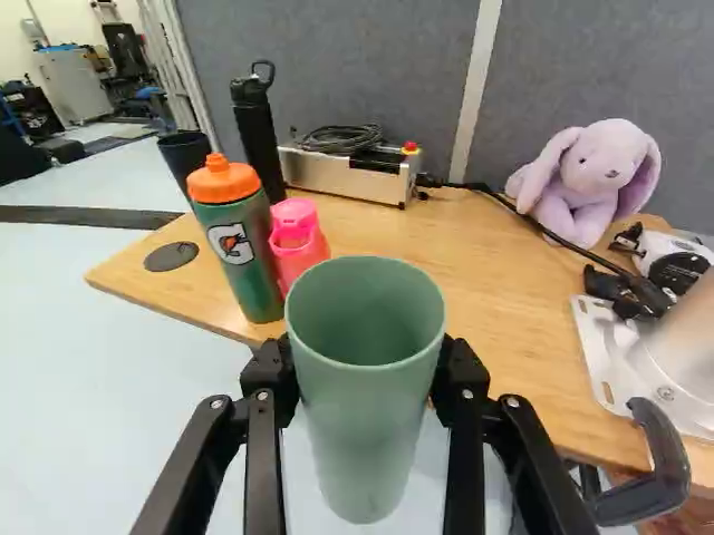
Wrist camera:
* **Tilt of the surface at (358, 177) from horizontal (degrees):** 88
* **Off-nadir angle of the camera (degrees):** 51
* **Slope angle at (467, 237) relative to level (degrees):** 0
